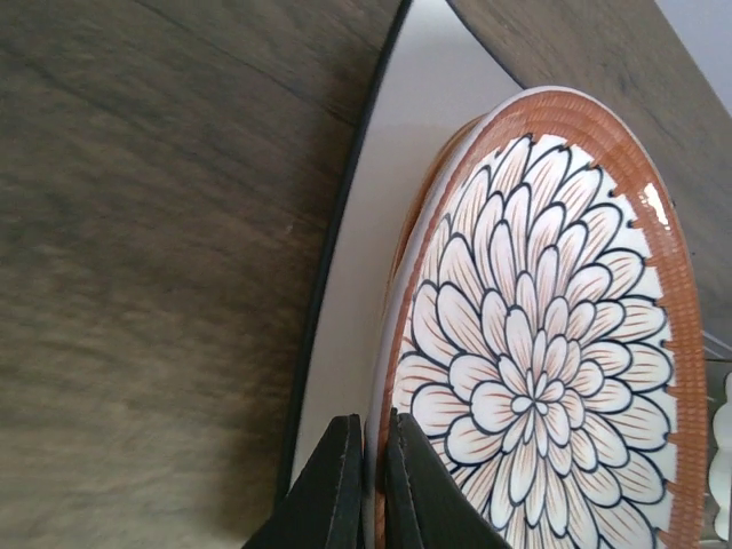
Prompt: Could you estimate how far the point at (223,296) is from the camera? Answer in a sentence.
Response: The point at (223,296) sits 5.3 inches from the camera.

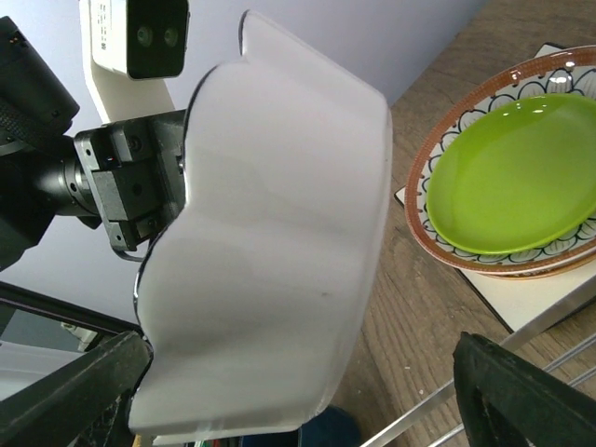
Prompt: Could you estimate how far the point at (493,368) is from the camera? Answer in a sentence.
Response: The point at (493,368) sits 3.0 inches from the camera.

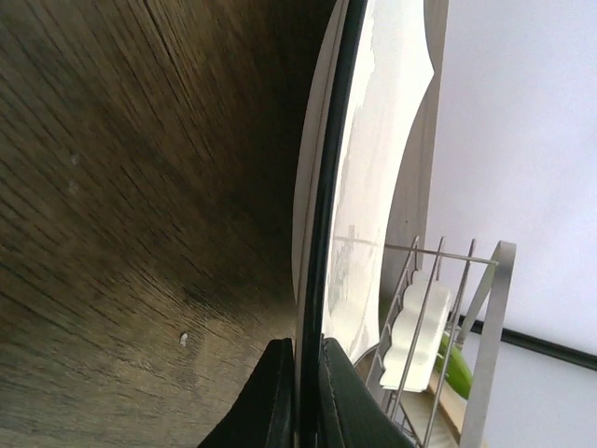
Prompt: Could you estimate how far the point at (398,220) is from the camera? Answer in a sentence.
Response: The point at (398,220) sits 16.3 inches from the camera.

